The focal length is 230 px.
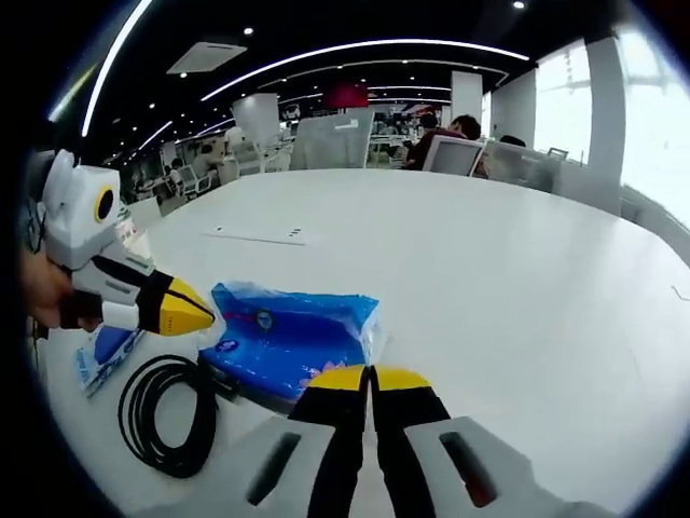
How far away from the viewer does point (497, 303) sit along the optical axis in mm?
222

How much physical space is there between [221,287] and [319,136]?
1.012 metres

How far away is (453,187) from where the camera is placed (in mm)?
620

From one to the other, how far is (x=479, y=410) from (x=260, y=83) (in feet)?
20.444

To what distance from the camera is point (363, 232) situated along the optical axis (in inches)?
14.51

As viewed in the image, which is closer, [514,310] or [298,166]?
[514,310]

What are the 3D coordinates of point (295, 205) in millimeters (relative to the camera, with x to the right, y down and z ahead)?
(-163, -135, 505)

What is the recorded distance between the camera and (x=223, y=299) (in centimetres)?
16.0

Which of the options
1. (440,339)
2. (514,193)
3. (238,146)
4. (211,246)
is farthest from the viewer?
(238,146)

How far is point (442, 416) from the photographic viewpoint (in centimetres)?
6.4

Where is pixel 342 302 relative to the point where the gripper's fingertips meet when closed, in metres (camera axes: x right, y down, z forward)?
(-0.026, -0.031, 0.014)

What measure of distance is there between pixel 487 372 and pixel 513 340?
5.0 cm

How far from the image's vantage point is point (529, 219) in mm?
430

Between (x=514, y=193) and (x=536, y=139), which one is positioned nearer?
(x=514, y=193)

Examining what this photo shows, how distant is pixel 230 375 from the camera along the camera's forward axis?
5.28 inches

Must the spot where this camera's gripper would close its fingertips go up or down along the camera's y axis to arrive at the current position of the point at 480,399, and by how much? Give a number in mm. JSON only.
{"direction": "down", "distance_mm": 50}

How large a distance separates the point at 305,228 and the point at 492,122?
6023 mm

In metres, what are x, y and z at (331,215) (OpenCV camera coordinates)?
(-0.067, -0.094, 0.439)

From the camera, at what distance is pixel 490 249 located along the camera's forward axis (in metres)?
0.316

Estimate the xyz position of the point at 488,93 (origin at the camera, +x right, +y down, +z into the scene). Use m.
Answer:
(3.156, -4.350, 3.979)

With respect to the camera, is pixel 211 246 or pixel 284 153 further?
pixel 284 153

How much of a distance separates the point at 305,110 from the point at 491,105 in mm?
4513

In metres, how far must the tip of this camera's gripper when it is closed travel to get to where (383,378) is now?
0.033

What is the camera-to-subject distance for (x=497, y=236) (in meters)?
0.351

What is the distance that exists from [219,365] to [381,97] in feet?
20.928

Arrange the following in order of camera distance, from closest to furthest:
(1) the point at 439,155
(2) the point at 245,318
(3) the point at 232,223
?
(2) the point at 245,318 → (3) the point at 232,223 → (1) the point at 439,155

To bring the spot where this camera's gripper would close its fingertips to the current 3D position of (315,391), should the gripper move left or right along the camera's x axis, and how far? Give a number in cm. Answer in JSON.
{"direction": "left", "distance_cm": 3.2}
